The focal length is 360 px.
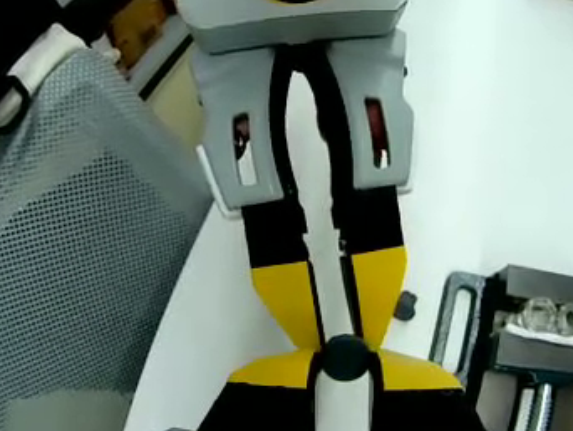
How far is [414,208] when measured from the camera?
249 mm

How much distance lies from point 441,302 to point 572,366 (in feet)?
0.32

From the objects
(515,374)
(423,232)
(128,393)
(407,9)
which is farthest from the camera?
(407,9)

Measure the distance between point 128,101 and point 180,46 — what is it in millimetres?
1577

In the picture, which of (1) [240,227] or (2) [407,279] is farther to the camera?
(1) [240,227]

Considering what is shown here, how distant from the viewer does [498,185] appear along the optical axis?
0.24m

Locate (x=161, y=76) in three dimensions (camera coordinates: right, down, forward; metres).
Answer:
(-0.610, -0.637, 1.524)

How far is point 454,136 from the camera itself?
272 mm

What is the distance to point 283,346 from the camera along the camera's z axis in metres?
0.22

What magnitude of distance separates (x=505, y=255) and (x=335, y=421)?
0.16m

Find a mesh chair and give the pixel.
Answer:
[37,292]

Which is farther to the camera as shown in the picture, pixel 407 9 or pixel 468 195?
pixel 407 9

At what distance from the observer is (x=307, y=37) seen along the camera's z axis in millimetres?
116

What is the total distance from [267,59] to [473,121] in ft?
0.76

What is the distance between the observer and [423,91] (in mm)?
301

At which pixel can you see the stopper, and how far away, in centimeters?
(340, 356), 12.0 centimeters

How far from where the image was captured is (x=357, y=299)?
127 mm

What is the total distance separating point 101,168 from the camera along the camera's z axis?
232 mm

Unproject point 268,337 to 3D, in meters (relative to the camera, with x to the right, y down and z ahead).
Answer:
(-0.013, 0.081, 0.226)

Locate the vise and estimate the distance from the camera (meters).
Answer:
[547,368], 0.143 meters
